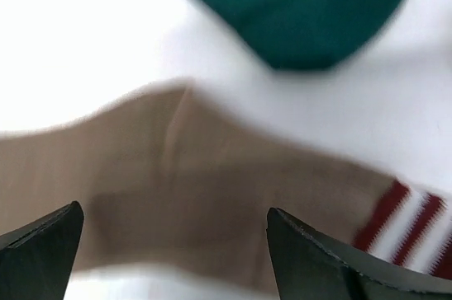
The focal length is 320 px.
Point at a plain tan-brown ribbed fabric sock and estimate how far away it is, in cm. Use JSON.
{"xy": [175, 185], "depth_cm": 15.8}
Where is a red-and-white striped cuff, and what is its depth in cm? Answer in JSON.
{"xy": [406, 232], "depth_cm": 16.2}
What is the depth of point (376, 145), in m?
0.16
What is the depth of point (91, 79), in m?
0.16
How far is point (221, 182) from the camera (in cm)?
15.7
